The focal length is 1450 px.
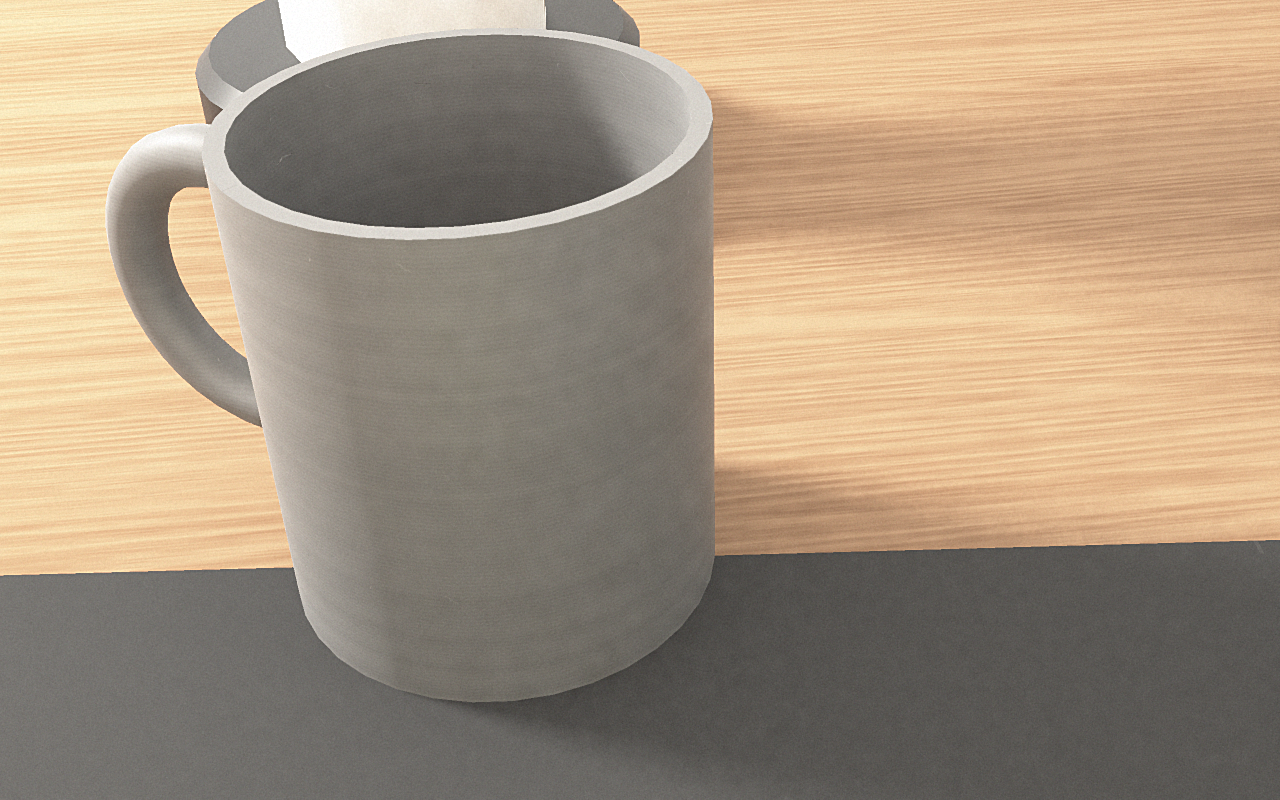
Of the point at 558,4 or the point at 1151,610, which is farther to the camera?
the point at 558,4

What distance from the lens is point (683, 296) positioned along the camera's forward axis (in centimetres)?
20.0

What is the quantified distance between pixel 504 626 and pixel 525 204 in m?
0.076

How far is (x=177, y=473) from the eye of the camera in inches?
10.77

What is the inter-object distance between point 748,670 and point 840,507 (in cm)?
4.6

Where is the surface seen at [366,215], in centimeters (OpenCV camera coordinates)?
(-4.5, -3.1, 24.1)

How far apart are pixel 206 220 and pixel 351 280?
19.5 cm

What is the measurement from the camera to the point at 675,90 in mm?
214

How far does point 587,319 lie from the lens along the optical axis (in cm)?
18.7

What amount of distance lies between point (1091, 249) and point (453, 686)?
190mm

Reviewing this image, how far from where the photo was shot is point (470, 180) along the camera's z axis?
0.245 meters

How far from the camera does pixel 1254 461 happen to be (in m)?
0.266

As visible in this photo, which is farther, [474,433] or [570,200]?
[570,200]

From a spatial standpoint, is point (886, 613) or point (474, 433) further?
point (886, 613)

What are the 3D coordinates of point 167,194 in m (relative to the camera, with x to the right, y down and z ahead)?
(-0.076, -0.033, 0.234)

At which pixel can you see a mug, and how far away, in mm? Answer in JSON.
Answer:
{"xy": [462, 360], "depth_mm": 185}

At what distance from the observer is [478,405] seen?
7.44 inches

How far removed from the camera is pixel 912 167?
370 millimetres
